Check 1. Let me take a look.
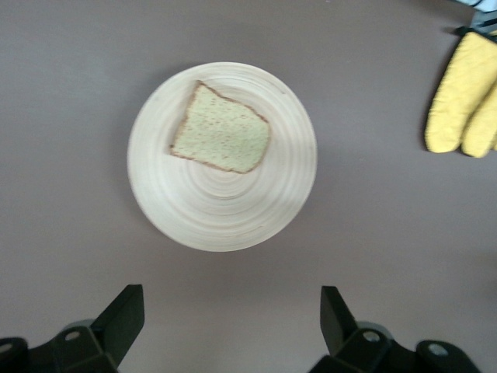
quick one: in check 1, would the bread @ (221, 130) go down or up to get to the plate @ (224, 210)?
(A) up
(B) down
B
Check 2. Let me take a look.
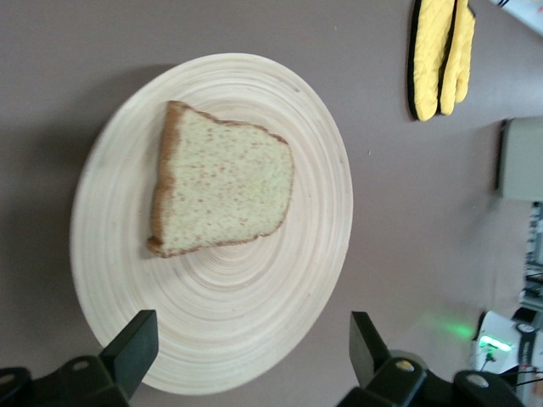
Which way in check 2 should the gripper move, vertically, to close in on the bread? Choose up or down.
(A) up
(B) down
A
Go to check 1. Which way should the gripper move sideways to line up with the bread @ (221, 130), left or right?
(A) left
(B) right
A
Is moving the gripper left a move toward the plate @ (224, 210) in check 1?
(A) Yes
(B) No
A
